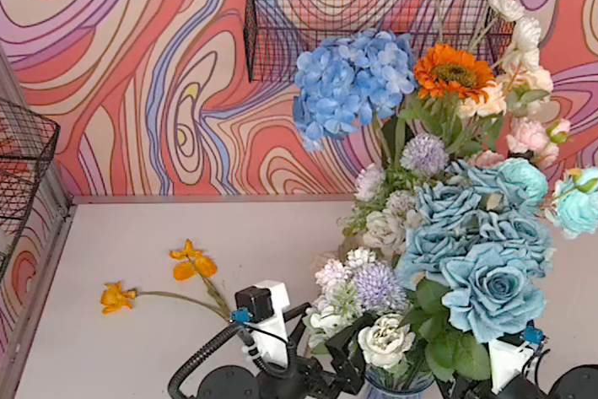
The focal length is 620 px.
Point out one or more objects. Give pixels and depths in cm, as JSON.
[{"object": "cream pink rose stem", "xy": [530, 88], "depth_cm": 85.0}, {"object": "blue hydrangea stem", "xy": [338, 88], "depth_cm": 72.6}]
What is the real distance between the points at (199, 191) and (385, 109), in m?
0.625
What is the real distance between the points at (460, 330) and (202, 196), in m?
0.820
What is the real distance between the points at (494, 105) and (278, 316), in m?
0.426
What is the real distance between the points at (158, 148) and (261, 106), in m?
0.222
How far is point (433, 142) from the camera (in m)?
0.824
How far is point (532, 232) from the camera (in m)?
0.623
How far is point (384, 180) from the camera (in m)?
0.864
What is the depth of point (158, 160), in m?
1.212
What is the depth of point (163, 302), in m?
1.064
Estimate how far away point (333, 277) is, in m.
0.706
